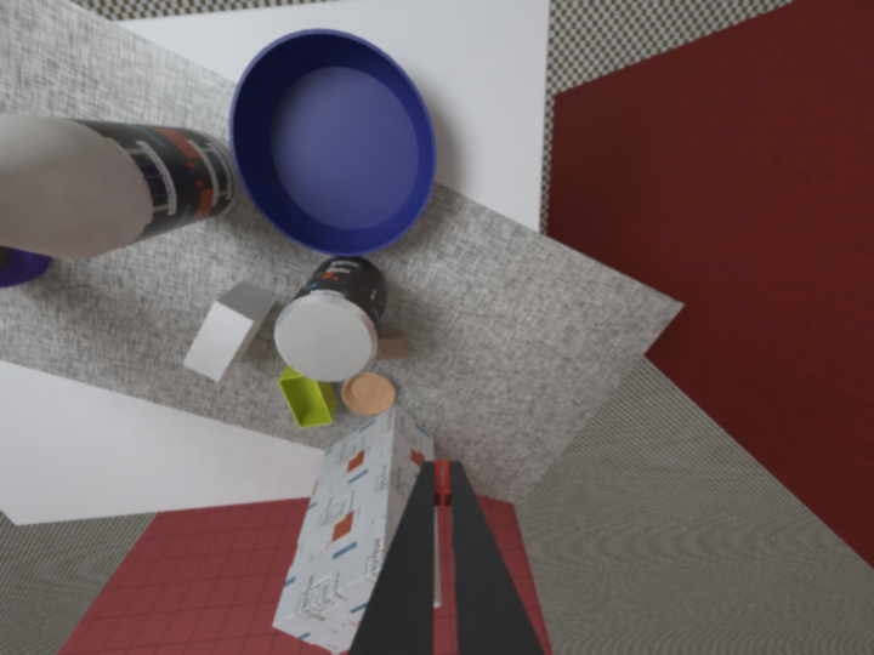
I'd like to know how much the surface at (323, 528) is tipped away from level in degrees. 90°.
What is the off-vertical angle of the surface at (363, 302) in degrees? 1°.
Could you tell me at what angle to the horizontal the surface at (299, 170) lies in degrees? 0°.
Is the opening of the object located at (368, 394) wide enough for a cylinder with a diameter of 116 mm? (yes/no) No.
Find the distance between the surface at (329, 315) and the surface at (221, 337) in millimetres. 132 mm.
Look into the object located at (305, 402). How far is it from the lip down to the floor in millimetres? 29 mm.
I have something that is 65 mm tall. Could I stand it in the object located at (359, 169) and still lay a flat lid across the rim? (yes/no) No.
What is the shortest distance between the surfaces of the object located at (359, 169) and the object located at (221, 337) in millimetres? 79 mm.
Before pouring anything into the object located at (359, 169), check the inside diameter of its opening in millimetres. 144 mm.
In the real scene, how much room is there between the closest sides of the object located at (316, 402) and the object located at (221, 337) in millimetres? 44 mm.
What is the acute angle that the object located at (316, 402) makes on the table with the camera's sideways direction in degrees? 80°.
